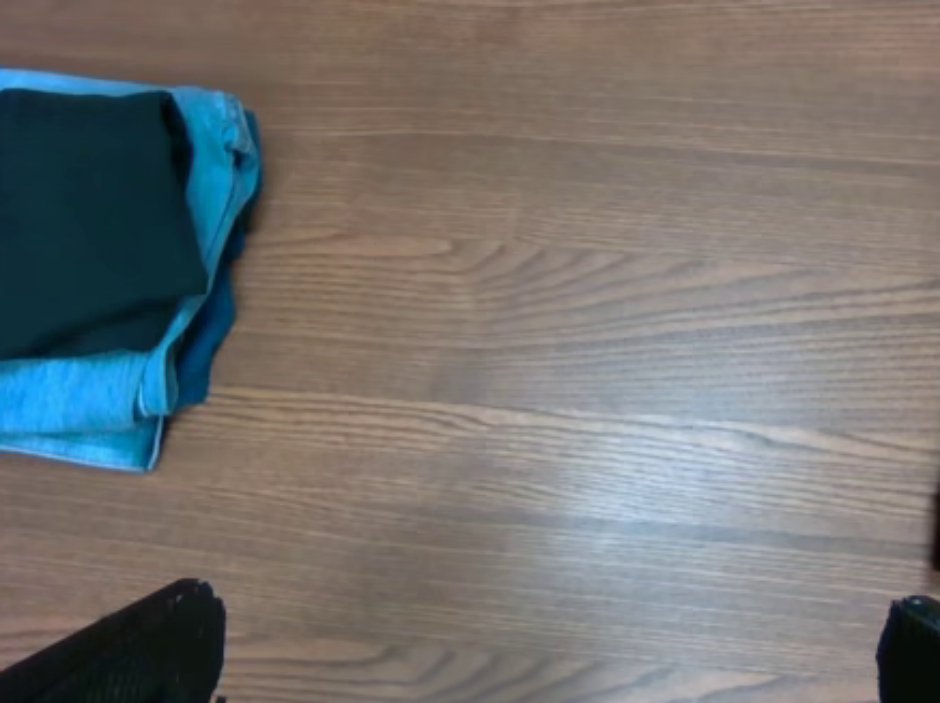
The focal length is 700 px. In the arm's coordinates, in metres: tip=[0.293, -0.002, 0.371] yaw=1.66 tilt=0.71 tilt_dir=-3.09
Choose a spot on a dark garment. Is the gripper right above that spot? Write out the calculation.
Dark garment: at (35, 256)
Going straight down, the gripper lands at: (536, 566)
Error right in the picture ≈ -0.289 m
Error up in the picture ≈ 0.168 m
Picture right, in the arm's axes = (cos(yaw), sin(yaw)) = (cos(1.66), sin(1.66)) = (-0.089, 0.996)
Picture up, in the arm's axes = (-sin(yaw), cos(yaw)) = (-0.996, -0.089)
Move = error right × picture right + error up × picture up = -0.289 × (-0.089, 0.996) + 0.168 × (-0.996, -0.089) = (-0.142, -0.303) m
Target = tip + move = (0.293, -0.002) + (-0.142, -0.303) = (0.151, -0.305) m
Distance to move = √((-0.142)² + (-0.303)²) = 0.335 m
Lined up (within 0.02 m)? 0.335 ≥ 0.02, so no
